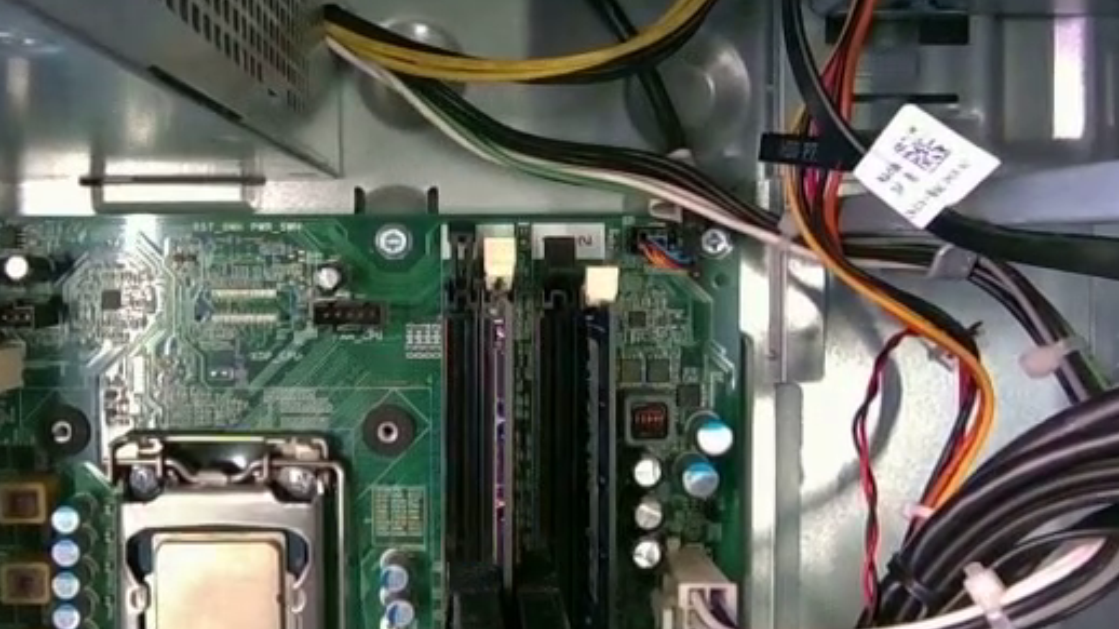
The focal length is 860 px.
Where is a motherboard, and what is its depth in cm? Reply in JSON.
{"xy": [100, 467], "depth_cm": 19.5}
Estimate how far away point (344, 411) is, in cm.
19.5
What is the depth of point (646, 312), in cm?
19.4
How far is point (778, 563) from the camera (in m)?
0.203
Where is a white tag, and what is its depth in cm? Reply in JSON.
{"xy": [921, 165], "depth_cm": 11.5}
